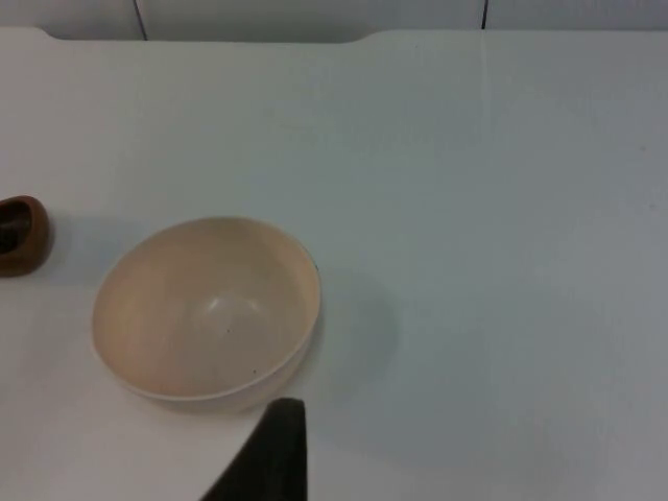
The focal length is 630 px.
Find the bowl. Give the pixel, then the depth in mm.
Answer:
(203, 308), 476 mm

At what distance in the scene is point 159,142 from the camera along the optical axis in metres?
0.615

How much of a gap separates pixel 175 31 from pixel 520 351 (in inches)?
22.01

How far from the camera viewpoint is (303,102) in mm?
647

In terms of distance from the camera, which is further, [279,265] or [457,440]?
[279,265]

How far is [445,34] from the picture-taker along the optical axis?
71.7cm

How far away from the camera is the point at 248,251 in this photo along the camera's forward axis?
0.457 m

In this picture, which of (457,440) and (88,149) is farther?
(88,149)

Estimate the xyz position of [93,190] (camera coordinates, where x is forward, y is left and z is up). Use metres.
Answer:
(0.574, 0.214, 0.070)

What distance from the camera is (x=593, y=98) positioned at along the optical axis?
0.627 m

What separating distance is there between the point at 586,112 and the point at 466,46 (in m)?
0.159

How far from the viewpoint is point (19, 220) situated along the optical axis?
52.8 centimetres

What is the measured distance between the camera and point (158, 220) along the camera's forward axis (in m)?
0.545

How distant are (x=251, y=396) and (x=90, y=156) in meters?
0.339

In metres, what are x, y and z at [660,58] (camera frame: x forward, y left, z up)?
(0.667, -0.340, 0.218)

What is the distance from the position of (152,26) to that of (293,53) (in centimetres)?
18.1

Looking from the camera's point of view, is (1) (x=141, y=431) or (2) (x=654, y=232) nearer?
(1) (x=141, y=431)

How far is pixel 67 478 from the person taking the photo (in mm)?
401
